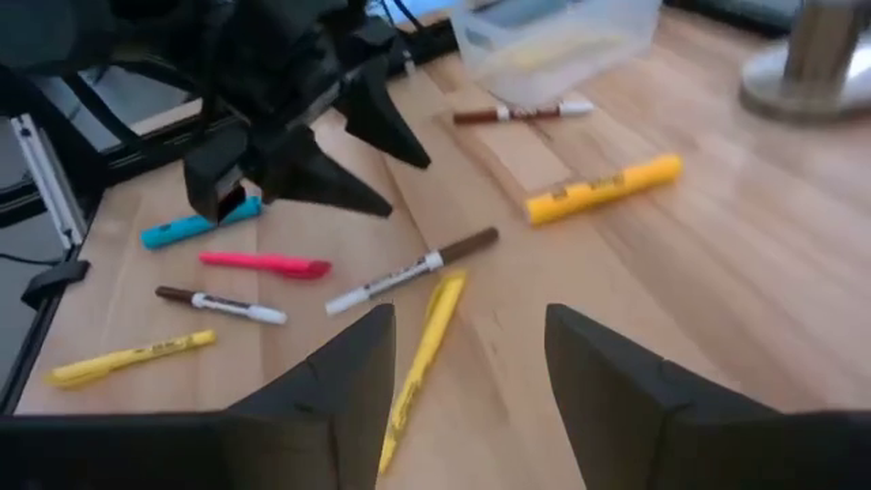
Which way do you tap the yellow marker located at (x=585, y=195), left or right in this view, to close the gap between it and the dark-barrelled marker located at (x=440, y=257)? left
Would shoving the yellow marker located at (x=585, y=195) rightward bring it closer to the middle of the picture? no
If the column index for the dark-barrelled marker located at (x=440, y=257) were accidentally copied from the pink marker located at (x=294, y=267), would it be too large or too small, with columns numbered left to right? too small
In an unaltered print of this photo, which half, left or right, should you tell a friend to check for the pink marker located at (x=294, y=267)? left
